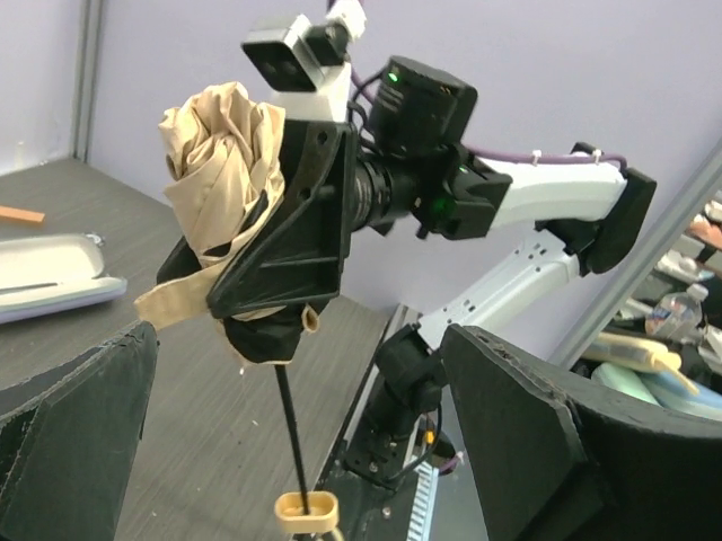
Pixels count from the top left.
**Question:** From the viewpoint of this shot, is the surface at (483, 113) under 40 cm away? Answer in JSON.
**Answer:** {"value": false}

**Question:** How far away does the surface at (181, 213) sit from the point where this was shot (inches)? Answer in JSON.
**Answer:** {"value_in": 9.5}

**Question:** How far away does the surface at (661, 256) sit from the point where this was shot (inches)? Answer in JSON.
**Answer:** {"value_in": 29.7}

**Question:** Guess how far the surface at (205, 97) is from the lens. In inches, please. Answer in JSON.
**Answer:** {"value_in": 8.8}

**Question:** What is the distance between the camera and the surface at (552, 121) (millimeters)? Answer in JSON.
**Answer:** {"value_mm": 738}

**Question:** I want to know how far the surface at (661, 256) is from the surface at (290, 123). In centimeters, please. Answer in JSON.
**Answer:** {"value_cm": 67.2}

